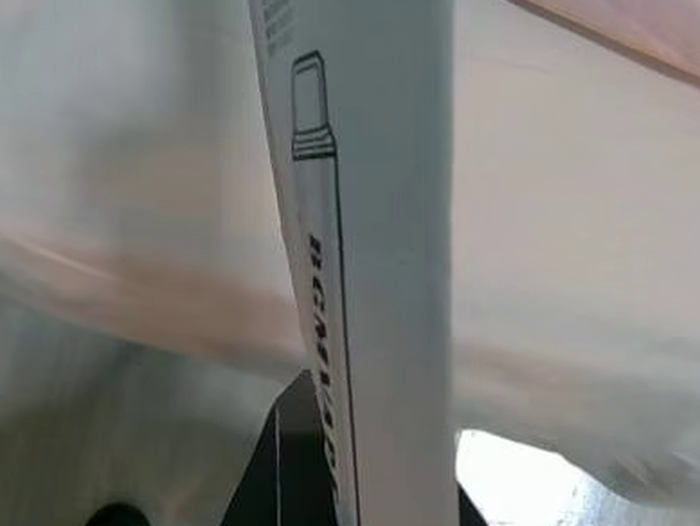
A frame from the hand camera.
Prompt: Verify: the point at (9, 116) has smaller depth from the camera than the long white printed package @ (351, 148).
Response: no

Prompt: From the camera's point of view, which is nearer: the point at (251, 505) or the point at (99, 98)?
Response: Going with the point at (251, 505).

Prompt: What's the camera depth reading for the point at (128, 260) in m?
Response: Roughly 0.213 m from the viewpoint.

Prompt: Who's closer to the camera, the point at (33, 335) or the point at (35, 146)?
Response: the point at (35, 146)

